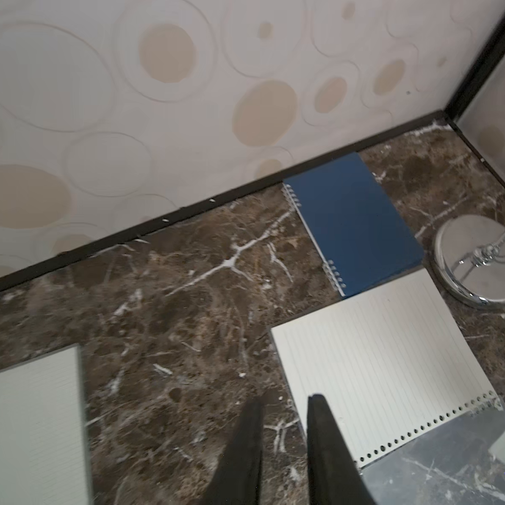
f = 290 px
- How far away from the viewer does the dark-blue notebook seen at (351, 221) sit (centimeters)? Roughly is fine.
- approximately 46 cm
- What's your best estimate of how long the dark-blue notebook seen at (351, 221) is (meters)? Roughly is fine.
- approximately 0.22 m
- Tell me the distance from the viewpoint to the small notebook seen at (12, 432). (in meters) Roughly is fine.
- approximately 0.33 m
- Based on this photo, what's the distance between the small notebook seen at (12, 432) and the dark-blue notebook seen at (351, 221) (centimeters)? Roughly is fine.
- approximately 51 cm
